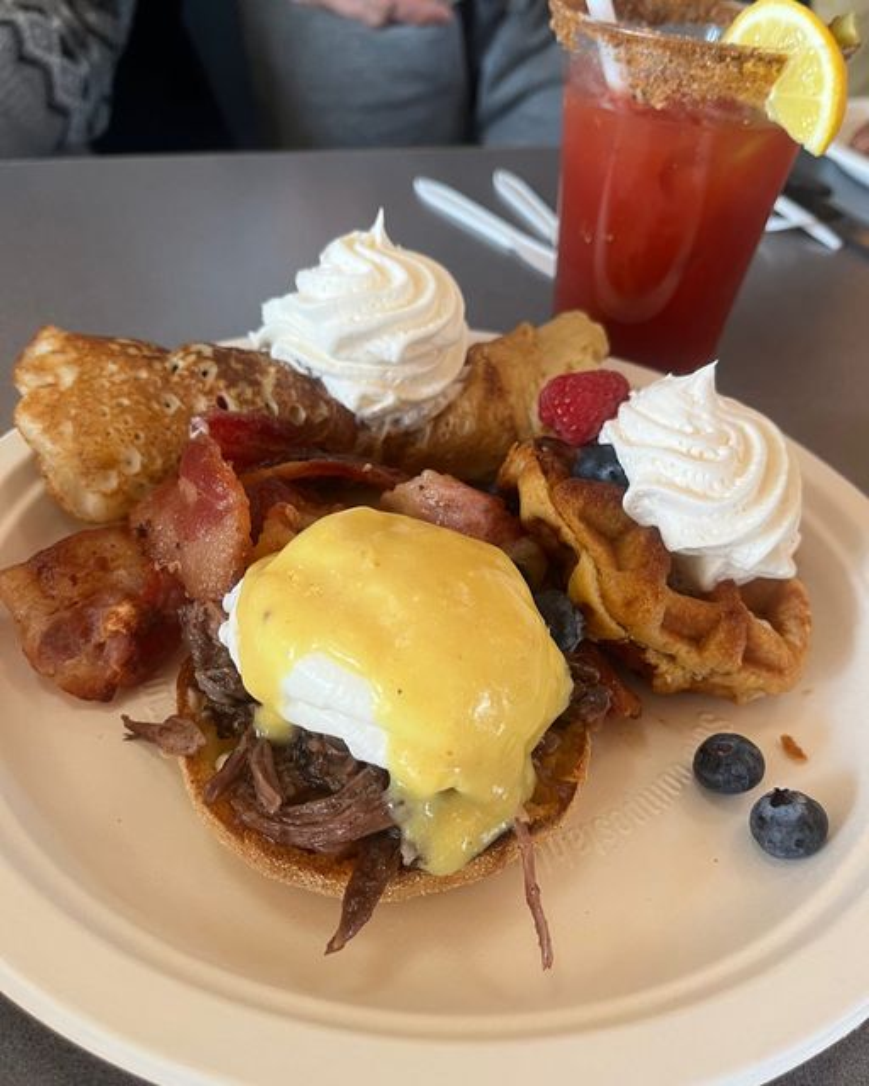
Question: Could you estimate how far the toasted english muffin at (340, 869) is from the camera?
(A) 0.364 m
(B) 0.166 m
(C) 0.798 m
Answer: A

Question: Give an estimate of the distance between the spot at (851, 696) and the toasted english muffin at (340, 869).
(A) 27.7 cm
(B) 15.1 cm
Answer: B

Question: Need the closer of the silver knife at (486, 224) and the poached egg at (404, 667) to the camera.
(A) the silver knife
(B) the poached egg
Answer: B

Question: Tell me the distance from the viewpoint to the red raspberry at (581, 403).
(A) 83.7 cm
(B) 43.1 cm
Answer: B

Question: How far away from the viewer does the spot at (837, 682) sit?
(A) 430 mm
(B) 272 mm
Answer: A

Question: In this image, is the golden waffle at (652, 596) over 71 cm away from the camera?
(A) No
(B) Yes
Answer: A

